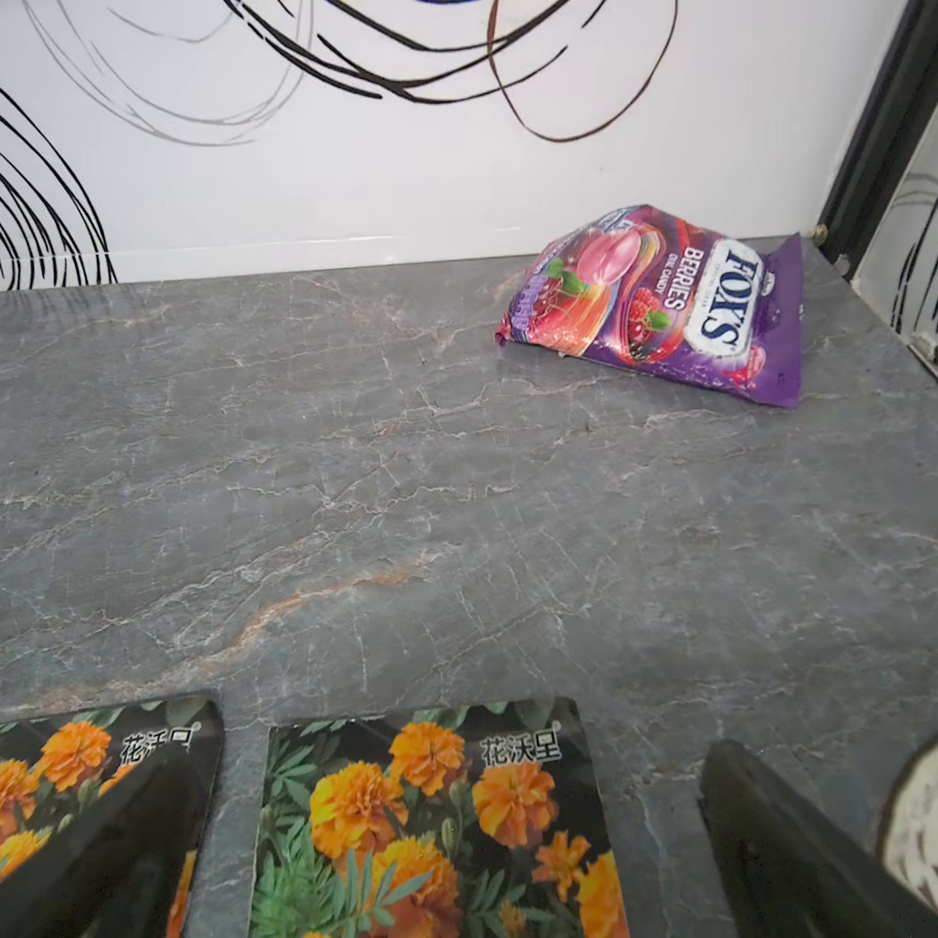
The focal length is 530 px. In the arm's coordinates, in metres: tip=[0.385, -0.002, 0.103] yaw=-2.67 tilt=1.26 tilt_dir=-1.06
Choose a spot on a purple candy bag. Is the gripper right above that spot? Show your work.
Purple candy bag: at (646, 295)
Where the gripper would land: (481, 877)
Offset right in the image ~ 0.106 m
Offset up in the image ~ 0.255 m
Image right, in the arm's axes = (cos(yaw), sin(yaw)) = (cos(-2.67), sin(-2.67)) = (-0.891, -0.454)
Image up, in the arm's axes = (-sin(yaw), cos(yaw)) = (0.454, -0.891)
Move = offset right * image right + offset up * image up = 0.106 * (-0.891, -0.454) + 0.255 * (0.454, -0.891) = (0.021, -0.275) m
Goal = tip + move = (0.385, -0.002) + (0.021, -0.275) = (0.406, -0.277) m
Distance to move = sqrt(0.021**2 + (-0.275)**2) = 0.276 m
Lined up (within 0.02 m)? 0.276 >= 0.02, so no
